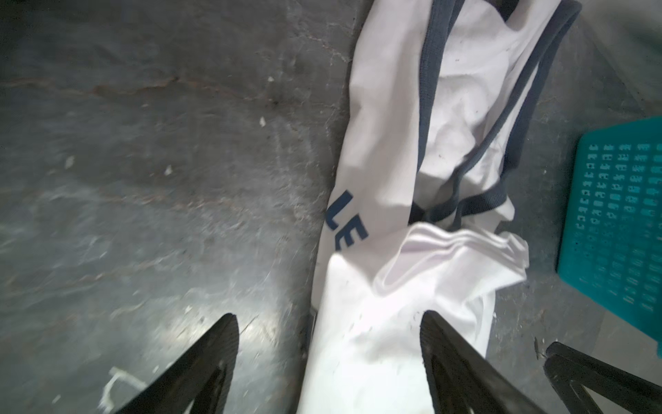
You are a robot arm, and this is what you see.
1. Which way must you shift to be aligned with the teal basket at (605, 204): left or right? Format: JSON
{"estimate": "right"}
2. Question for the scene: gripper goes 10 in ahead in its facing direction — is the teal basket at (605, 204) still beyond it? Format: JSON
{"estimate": false}
